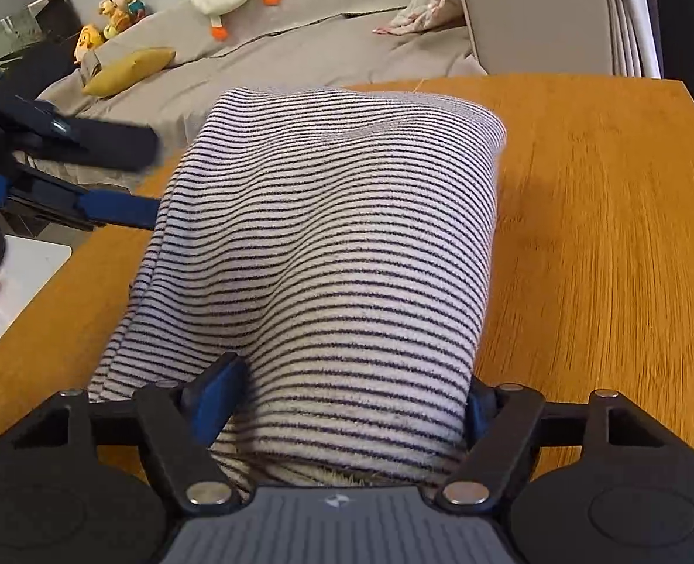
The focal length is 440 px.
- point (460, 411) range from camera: 4 inches
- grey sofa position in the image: (536, 0)
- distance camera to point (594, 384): 6 inches
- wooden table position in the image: (625, 276)
